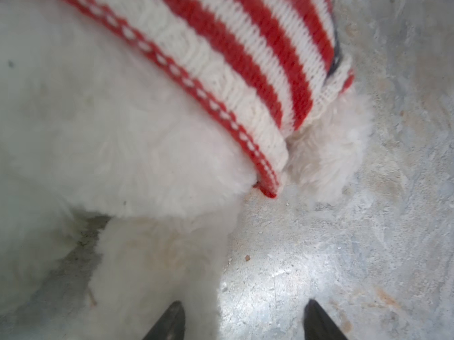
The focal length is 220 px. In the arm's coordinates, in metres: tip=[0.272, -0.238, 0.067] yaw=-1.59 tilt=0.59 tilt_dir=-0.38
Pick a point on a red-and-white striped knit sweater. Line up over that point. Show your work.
Red-and-white striped knit sweater: pixel (238, 32)
Spot straight below the gripper: (220, 272)
Offset right in the picture ≈ -0.010 m, ignoring height (the point only appears right of the landing spot because of the viewpoint)
Offset up in the picture ≈ 0.089 m
Picture right, in the arm's axes = (cos(yaw), sin(yaw)) = (cos(-1.59), sin(-1.59)) = (-0.019, -1.000)
Picture up, in the arm's axes = (-sin(yaw), cos(yaw)) = (1.000, -0.019)
Move = offset right × picture right + offset up × picture up = -0.010 × (-0.019, -1.000) + 0.089 × (1.000, -0.019) = (0.089, 0.008) m
New position = tip + move = (0.272, -0.238) + (0.089, 0.008) = (0.361, -0.230) m
Length of the move = √(0.089² + 0.008²) = 0.089 m
Lined up before the move (within 0.02 m)? 0.089 ≥ 0.02, so no
